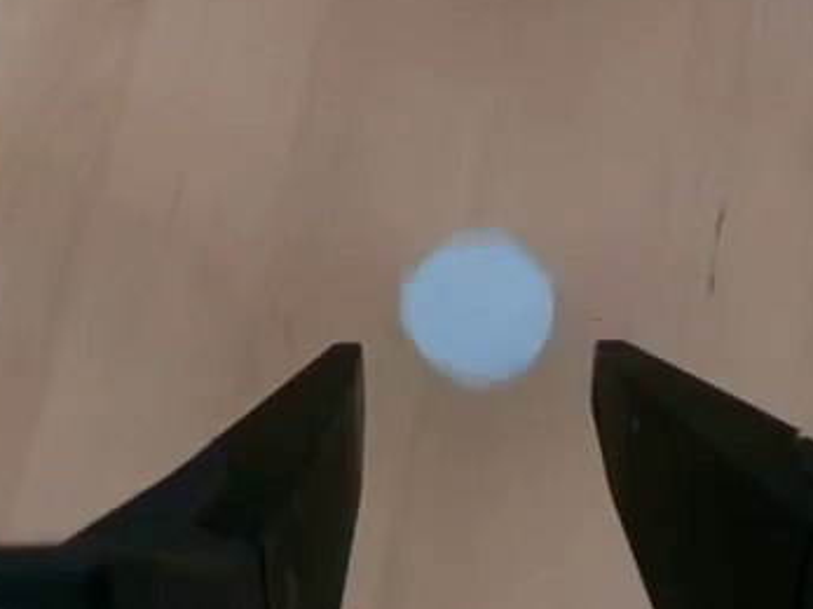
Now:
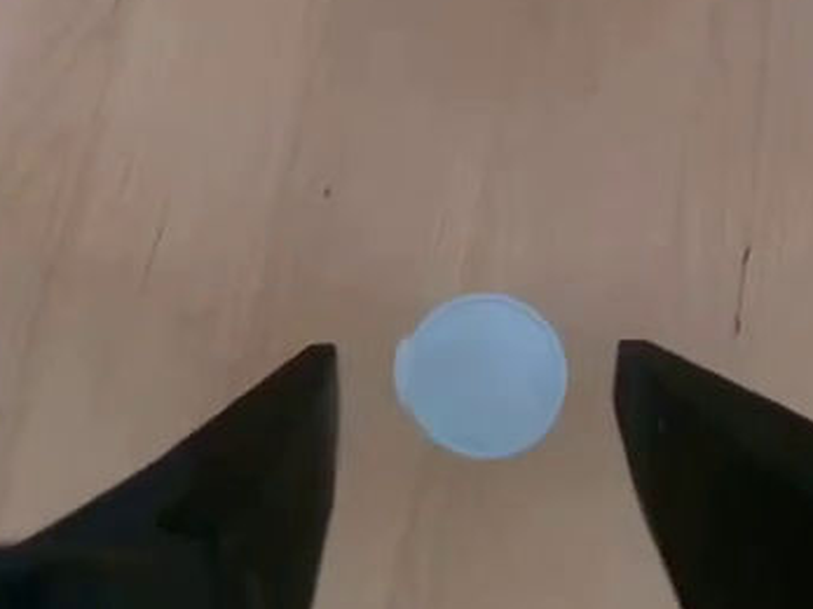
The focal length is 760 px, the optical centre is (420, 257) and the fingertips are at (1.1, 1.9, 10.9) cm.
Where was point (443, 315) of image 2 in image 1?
[444, 256]
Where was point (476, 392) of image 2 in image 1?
[474, 324]
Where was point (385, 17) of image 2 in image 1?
out of view
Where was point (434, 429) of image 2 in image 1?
[434, 354]
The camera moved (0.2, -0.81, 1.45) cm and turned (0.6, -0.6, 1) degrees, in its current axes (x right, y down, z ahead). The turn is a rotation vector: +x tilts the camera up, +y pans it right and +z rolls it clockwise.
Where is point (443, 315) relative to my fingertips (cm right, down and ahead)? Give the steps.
Same point in image 1: (444, 256)
Lens distortion: small
With the camera's turn undone = (444, 256) rotated by (-0.6, 0.6, -1) degrees = (452, 263)
Disparity in y = 263 - 315 = -52 px
Pixels from centre = 263 - 257 = 6 px
Depth = (focal length * move down - pixels from centre * move ahead) / disparity = (760 * (-0.81) - 6 * 1.45) / (-52) = (-615.6 - 8.7) / (-52) = -624.3 / (-52) = 12.0 cm
Right of the camera = (x - centre x) * depth / focal length = (443 - 420) * 12.0 / 760 = 0.4 cm
Down from the camera = (y - centre y) * depth / focal length = (315 - 257) * 12.0 / 760 = 0.9 cm
From the fingertips = (right, down, depth) - fingertips = (0.4, 0.9, 12.0) - (1.1, 1.9, 10.9) = (-0.7, -1.0, 1.1) cm
Between the fingers? maybe
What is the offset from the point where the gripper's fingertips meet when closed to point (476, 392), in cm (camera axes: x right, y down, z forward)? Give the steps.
Same point in image 1: (474, 324)
Lens distortion: small
With the camera's turn undone = (474, 324) rotated by (-0.6, 0.6, -1) degrees = (483, 331)
Disparity in y = 331 - 392 = -61 px
Pixels from centre = 331 - 257 = 74 px
Depth = (focal length * move down - pixels from centre * move ahead) / disparity = (760 * (-0.81) - 74 * 1.45) / (-61) = (-615.6 - 107.3) / (-61) = -722.9 / (-61) = 11.9 cm
Right of the camera = (x - centre x) * depth / focal length = (476 - 420) * 11.9 / 760 = 0.9 cm
Down from the camera = (y - centre y) * depth / focal length = (392 - 257) * 11.9 / 760 = 2.1 cm
From the fingertips = (right, down, depth) - fingertips = (0.9, 2.1, 11.9) - (1.1, 1.9, 10.9) = (-0.2, 0.2, 1.0) cm
Between the fingers? maybe
